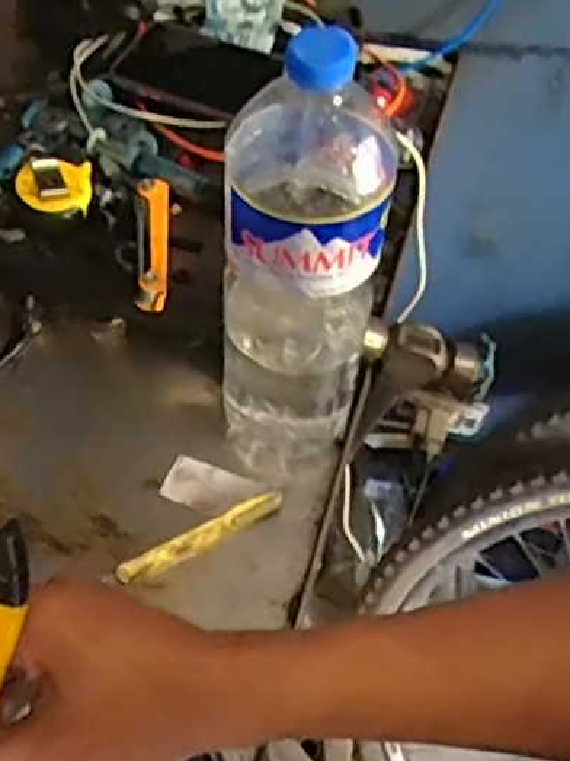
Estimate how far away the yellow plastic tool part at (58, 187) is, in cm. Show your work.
Endpoints: (14, 187), (92, 187)
Real size ~ 6.0 cm
Apparent size = 92 - 14 = 78 px
Focal length ~ 940 px
Depth = focal length * real size / apparent size = 940 * 6.0 / 78 = 72.3 cm
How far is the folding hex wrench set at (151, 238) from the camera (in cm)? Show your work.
Endpoints: (154, 178), (153, 315)
Real size ~ 10.0 cm
Apparent size = sqrt((154 - 153)**2 + (315 - 178)**2) = 137 px
Depth = focal length * real size / apparent size = 940 * 10.0 / 137 = 68.6 cm
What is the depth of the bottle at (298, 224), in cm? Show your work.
Endpoints: (310, 26), (304, 472)
Real size ~ 26.4 cm
Apparent size = sqrt((310 - 304)**2 + (472 - 26)**2) = 446 px
Depth = focal length * real size / apparent size = 940 * 26.4 / 446 = 55.6 cm
